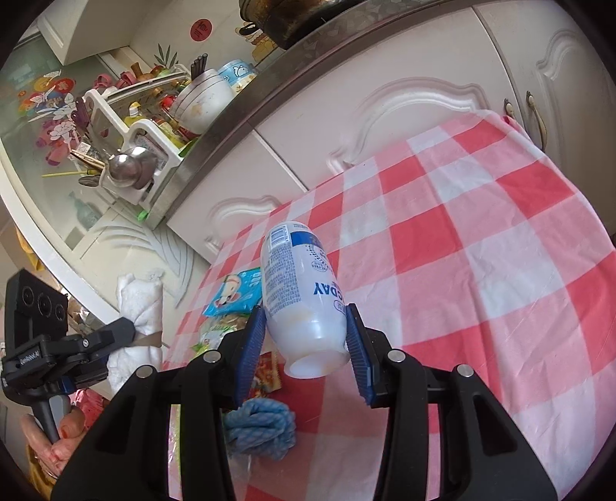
[request] What's the depth to the table at (481, 251)? Answer "NOT_FOUND" if you can't see it.
[reply] 0.125 meters
[request] Please give distance of point (232, 366) from point (159, 118).
[reply] 0.643 meters
[request] Is a white plastic bottle visible?
[reply] Yes
[request] Can you see the blue cloth ball?
[reply] Yes
